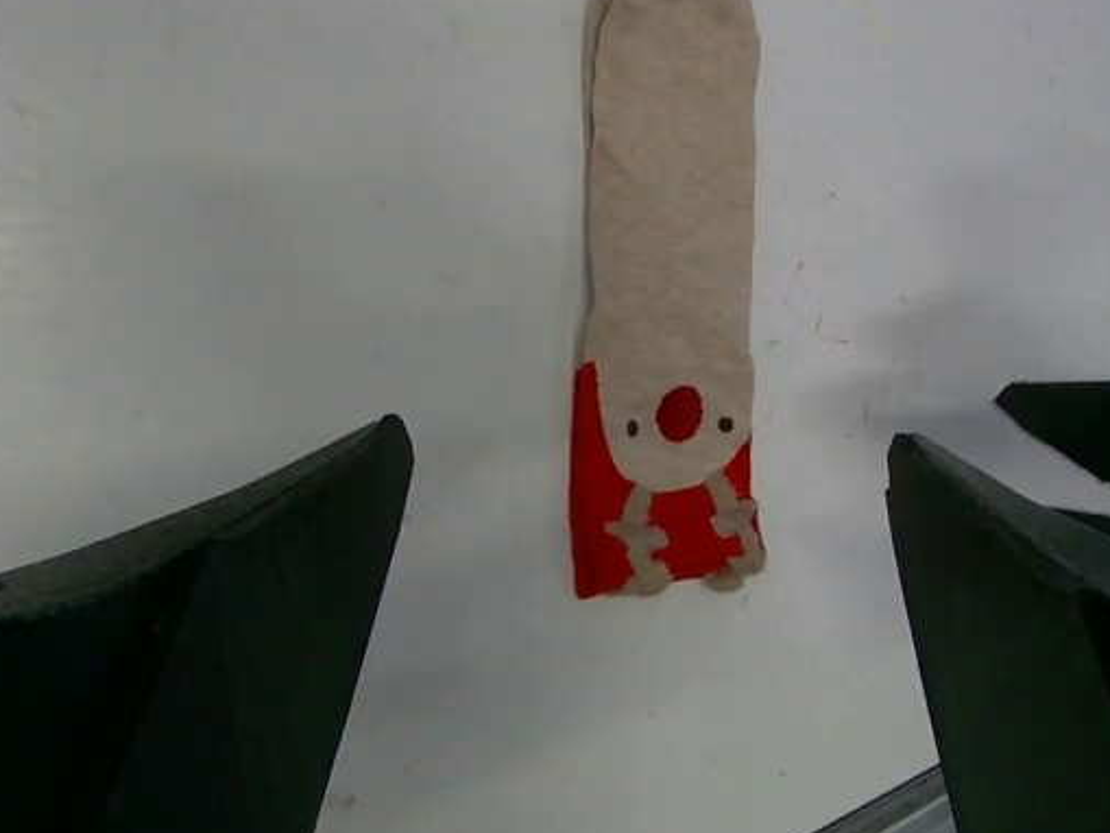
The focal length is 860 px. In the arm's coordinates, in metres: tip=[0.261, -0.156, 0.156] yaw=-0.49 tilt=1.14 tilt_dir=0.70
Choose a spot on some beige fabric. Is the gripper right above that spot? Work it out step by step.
Beige fabric: pixel (670, 25)
Going straight down, the gripper lands at: (365, 445)
Offset right in the picture ≈ 0.099 m
Offset up in the picture ≈ 0.161 m
Picture right, in the arm's axes = (cos(yaw), sin(yaw)) = (cos(-0.49), sin(-0.49)) = (0.882, -0.471)
Picture up, in the arm's axes = (-sin(yaw), cos(yaw)) = (0.471, 0.882)
Move = offset right × picture right + offset up × picture up = 0.099 × (0.882, -0.471) + 0.161 × (0.471, 0.882) = (0.163, 0.095) m
Goal = tip + move = (0.261, -0.156) + (0.163, 0.095) = (0.424, -0.061) m
Distance to move = √(0.163² + 0.095²) = 0.189 m
Lined up (within 0.02 m)? 0.189 ≥ 0.02, so no
